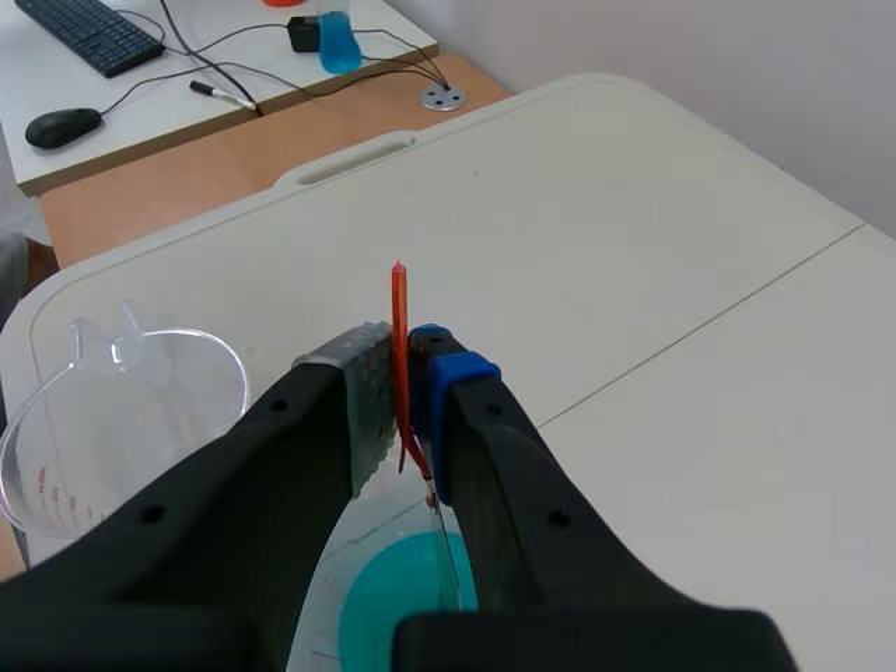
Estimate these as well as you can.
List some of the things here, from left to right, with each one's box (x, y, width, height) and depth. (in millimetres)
1. clear plastic measuring cup: [0, 302, 249, 238]; 311 mm
2. black keyboard: [15, 0, 150, 78]; 946 mm
3. black computer mouse: [25, 108, 77, 42]; 792 mm
4. small black box: [287, 15, 32, 38]; 920 mm
5. container with teal liquid: [288, 448, 188, 224]; 232 mm
6. container with teal liquid: [316, 0, 45, 74]; 897 mm

